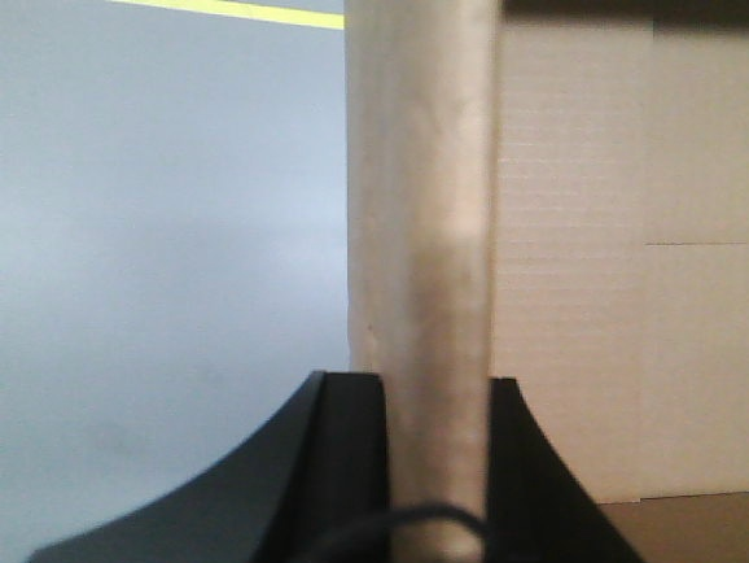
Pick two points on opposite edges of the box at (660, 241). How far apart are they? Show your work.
Real size ≈ 23.3 cm
Edges: (660, 31), (660, 496)
Size in the image = 496 - 31 = 465 px
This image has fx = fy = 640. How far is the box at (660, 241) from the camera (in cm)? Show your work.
Distance from the camera = focal length × real size / size in the image = 640 × 23.3 / 465 = 32.1 cm
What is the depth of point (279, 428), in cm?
9.5
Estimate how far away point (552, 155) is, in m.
0.307
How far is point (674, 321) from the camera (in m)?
0.324
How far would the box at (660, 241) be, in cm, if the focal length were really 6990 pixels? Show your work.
Distance from the camera = focal length × real size / size in the image = 6990 × 23.3 / 465 = 350.3 cm
